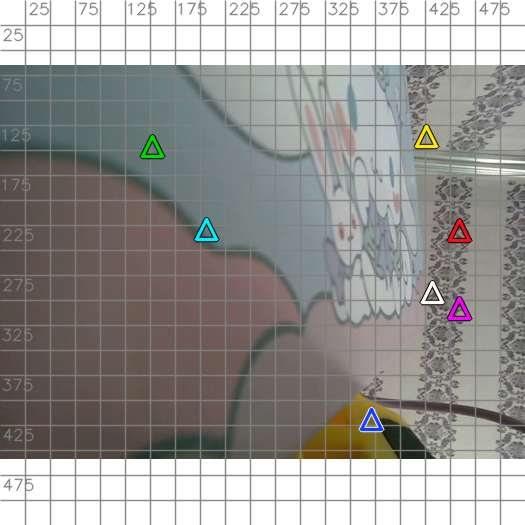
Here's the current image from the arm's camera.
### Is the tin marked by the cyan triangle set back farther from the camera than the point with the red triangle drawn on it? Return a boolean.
false

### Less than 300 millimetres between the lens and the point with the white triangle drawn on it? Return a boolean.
false

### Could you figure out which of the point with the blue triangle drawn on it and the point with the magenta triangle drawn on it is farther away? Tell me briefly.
The point with the magenta triangle drawn on it, by depth.

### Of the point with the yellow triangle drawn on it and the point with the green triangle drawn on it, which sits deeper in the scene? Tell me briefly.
The point with the yellow triangle drawn on it is further away.

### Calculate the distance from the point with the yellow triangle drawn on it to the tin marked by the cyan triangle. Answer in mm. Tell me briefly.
Somewhere around 734 millimetres.

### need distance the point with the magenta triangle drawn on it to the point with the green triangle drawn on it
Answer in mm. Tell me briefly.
Around 721 millimetres.

